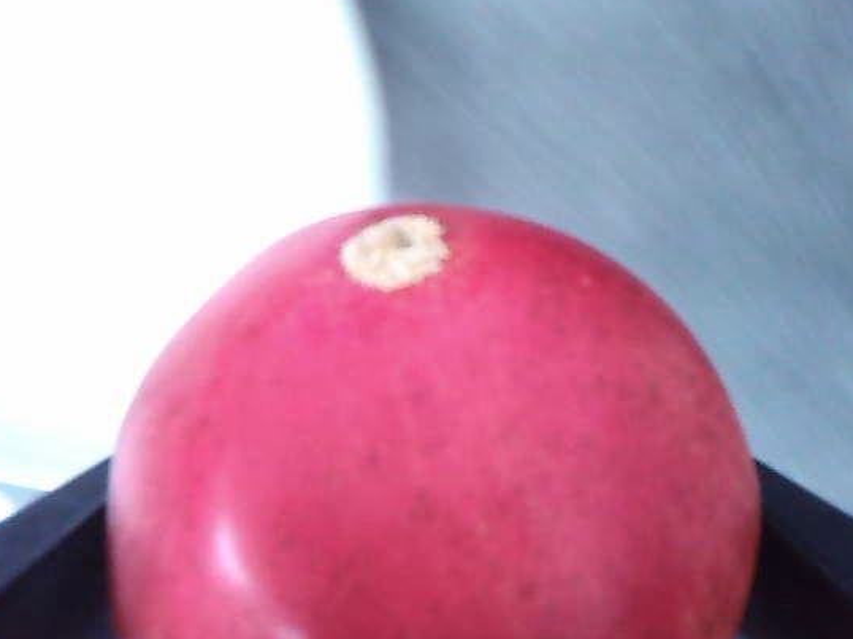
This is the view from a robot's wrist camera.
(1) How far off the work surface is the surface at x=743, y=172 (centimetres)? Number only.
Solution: 0.0
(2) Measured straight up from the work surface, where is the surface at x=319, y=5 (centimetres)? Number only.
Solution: 1.8
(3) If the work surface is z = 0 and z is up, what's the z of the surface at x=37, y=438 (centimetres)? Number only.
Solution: 1.8
